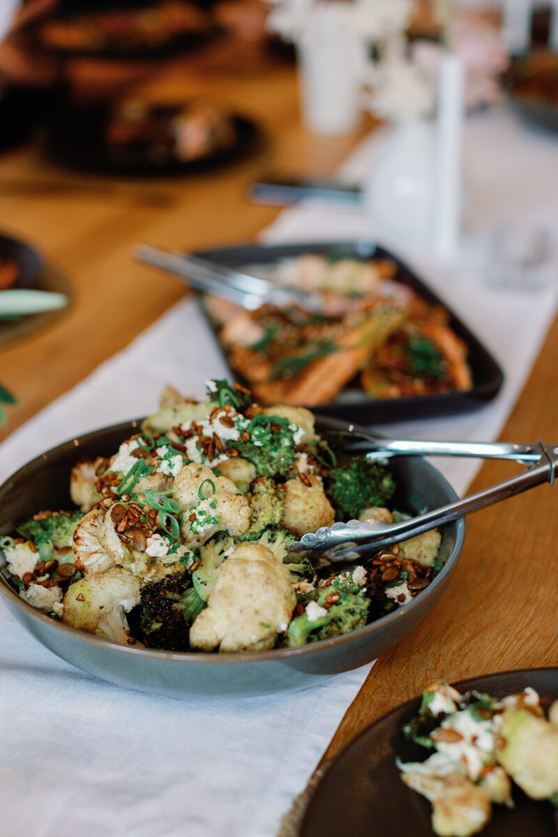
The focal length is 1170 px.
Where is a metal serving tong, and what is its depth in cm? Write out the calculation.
Position in the image: (227, 281)
Opposite edges: (134, 252), (320, 310)
Size in pixels = √((320 − 134)² + (310 − 252)²) = 195 px
True size ≈ 18.6 cm
Depth = focal length × true size ÷ size in pixels = 1170 × 18.6 ÷ 195 = 111.6 cm
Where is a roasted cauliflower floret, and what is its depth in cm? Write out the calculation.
Position in the image: (246, 603)
Opposite edges: (212, 650), (275, 557)
Size in pixels = √((275 − 212)² + (650 − 557)²) = 112 px
True size ≈ 6.2 cm
Depth = focal length × true size ÷ size in pixels = 1170 × 6.2 ÷ 112 = 64.8 cm
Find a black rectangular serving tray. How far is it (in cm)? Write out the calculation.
Position in the image: (356, 397)
Opposite edges: (198, 251), (479, 406)
Size in pixels = √((479 − 198)² + (406 − 251)²) = 321 px
True size ≈ 26.6 cm
Depth = focal length × true size ÷ size in pixels = 1170 × 26.6 ÷ 321 = 97.0 cm
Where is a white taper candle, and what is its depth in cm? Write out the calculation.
Position in the image: (449, 155)
Opposite edges: (446, 254), (453, 53)
Size in pixels = √((453 − 446)² + (254 − 53)²) = 201 px
True size ≈ 20.7 cm
Depth = focal length × true size ÷ size in pixels = 1170 × 20.7 ÷ 201 = 120.5 cm
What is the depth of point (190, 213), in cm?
136.8
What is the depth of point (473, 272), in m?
1.213
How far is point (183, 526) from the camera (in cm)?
68.4
